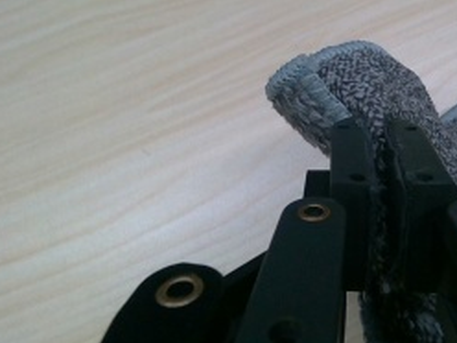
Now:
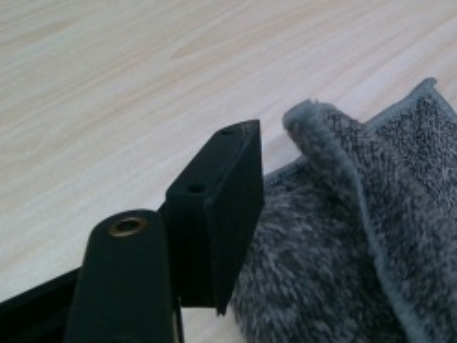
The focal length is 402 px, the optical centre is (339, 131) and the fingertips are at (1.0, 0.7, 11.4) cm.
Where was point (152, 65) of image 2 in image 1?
[395, 0]
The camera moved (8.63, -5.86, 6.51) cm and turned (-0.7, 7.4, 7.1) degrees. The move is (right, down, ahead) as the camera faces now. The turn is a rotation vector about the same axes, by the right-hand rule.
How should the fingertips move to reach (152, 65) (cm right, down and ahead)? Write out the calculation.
Match in image 1: (395, 0)
Lens distortion: small
With the camera's turn undone = (395, 0) rotated by (0.7, -7.4, -7.1) degrees = (326, -7)
Shift in x = 326 - 152 = 174 px
Pixels from centre = 326 - 339 = -13 px
Depth = (focal length · move right - pixels from centre · move ahead) / shift = (402 · 8.63 - (-13) · 6.51) / 174 = (3469.26 - (-84.63)) / 174 = 3553.89 / 174 = 20.4 cm
Right of the camera = (x - centre x) · depth / focal length = (152 - 339) · 20.4 / 402 = -9.5 cm
Down from the camera = (y - centre y) · depth / focal length = (65 - 131) · 20.4 / 402 = -3.3 cm
From the fingertips = (right, down, depth) - fingertips = (-9.5, -3.3, 20.4) - (1.0, 0.7, 11.4) = (-10.5, -4.0, 9.0) cm
Is that point where the fingertips would close? no
